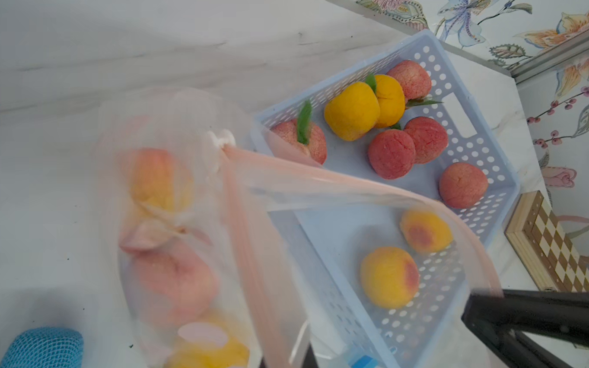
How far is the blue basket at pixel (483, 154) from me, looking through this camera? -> I'd say 42.9 centimeters.
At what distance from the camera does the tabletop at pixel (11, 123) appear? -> I'd estimate 22.7 centimeters.
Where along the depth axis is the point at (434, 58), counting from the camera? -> Around 40.9 centimeters.
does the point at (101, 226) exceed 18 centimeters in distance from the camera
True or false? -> true
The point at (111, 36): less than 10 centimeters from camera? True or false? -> false
